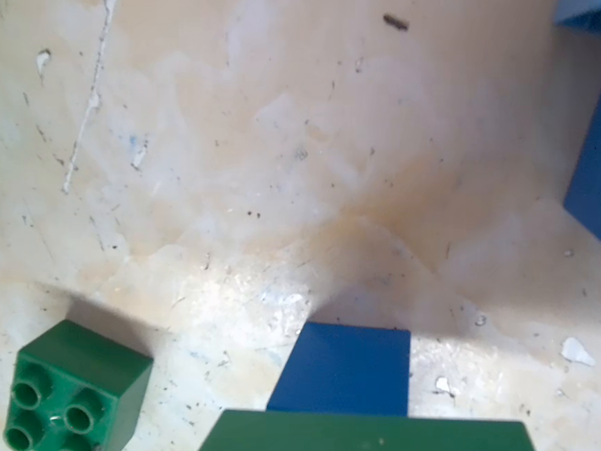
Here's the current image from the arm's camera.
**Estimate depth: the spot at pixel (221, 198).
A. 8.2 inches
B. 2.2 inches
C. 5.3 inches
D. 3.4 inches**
C

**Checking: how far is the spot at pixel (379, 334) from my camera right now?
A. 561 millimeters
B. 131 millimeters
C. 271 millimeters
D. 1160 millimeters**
B

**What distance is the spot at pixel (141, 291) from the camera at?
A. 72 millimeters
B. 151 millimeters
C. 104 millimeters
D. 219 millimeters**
B

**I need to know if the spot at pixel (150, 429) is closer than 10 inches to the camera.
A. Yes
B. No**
A

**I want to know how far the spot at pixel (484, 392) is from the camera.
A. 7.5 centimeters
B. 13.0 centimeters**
B

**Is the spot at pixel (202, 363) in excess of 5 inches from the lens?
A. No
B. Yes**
B

